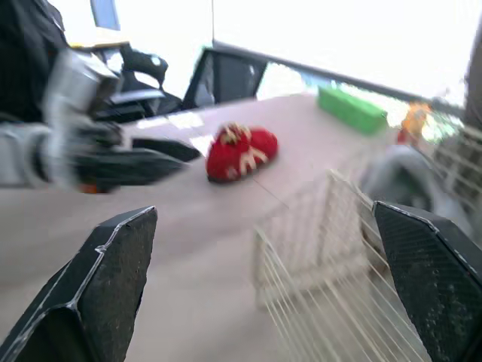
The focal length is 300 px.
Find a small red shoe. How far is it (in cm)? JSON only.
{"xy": [239, 150], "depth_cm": 43.5}
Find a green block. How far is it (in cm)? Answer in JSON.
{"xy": [357, 112], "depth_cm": 63.9}
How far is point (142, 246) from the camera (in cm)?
8.9
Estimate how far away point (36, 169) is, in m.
0.267
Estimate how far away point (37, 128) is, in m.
0.272
